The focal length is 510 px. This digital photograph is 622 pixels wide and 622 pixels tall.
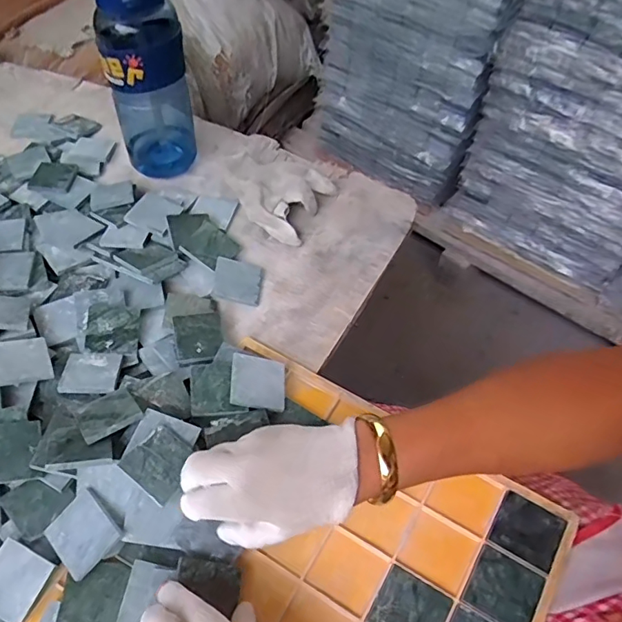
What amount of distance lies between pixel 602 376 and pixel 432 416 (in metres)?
0.104

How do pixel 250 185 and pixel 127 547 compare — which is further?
pixel 250 185

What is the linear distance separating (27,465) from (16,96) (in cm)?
57.1

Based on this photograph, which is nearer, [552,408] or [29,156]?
[552,408]

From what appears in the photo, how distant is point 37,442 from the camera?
38.7 cm

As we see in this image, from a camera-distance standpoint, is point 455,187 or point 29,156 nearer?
point 29,156

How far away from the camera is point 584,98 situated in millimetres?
896

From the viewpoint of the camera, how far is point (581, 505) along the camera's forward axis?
1.399 ft

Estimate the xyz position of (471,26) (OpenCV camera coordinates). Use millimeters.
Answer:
(252, -452, 949)

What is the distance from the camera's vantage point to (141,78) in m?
0.525

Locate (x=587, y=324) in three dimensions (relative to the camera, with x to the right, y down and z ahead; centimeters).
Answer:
(52.2, 3.8, 105.4)

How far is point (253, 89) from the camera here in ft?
3.509

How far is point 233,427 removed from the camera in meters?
0.410

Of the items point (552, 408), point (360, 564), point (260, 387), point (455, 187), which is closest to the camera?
point (552, 408)

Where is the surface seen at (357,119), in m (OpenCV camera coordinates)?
(0.086, -0.381, 1.141)

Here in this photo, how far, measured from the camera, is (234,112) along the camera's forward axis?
1073mm

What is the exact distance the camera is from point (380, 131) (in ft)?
3.731

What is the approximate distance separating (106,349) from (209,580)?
22.9cm

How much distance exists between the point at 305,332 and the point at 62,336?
233 millimetres

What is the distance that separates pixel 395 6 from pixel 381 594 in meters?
0.946

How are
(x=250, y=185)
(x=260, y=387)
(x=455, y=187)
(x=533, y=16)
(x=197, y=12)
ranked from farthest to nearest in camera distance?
1. (x=455, y=187)
2. (x=197, y=12)
3. (x=533, y=16)
4. (x=250, y=185)
5. (x=260, y=387)

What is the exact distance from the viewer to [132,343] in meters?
0.466

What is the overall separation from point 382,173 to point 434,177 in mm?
121
